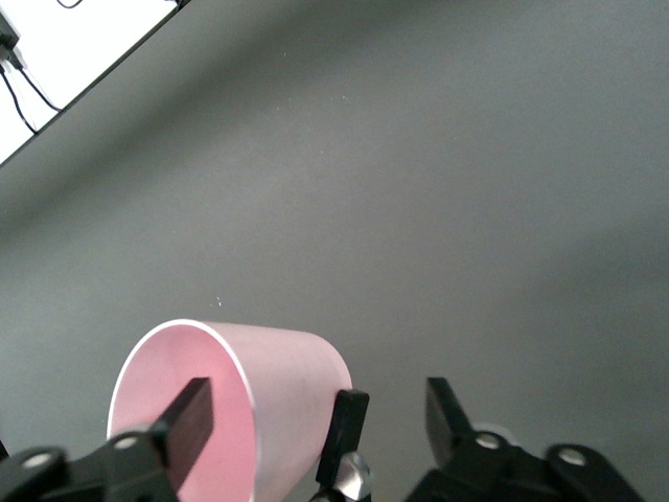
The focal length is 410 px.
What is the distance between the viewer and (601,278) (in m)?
0.52

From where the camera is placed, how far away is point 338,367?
219 mm

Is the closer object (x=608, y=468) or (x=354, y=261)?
(x=608, y=468)

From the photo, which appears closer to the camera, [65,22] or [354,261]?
[354,261]

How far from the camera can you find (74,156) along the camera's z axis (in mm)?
734

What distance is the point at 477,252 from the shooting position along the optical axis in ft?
1.82

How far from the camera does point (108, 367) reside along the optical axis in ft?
2.70

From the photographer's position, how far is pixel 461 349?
0.59 m

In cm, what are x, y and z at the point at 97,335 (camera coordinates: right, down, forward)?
(-48.5, 16.7, 81.1)

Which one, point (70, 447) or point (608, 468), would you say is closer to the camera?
point (608, 468)

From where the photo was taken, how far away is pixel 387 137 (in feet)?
1.84

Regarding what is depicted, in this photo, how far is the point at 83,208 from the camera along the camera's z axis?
0.75 m

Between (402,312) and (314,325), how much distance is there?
5.82 inches

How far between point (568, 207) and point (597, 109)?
0.12 metres

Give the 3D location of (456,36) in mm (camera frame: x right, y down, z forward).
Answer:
(151, -275, 510)

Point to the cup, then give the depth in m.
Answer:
(283, 387), 0.169 m

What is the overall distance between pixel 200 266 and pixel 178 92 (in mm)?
286

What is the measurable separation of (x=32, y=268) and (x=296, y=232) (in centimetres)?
60.4
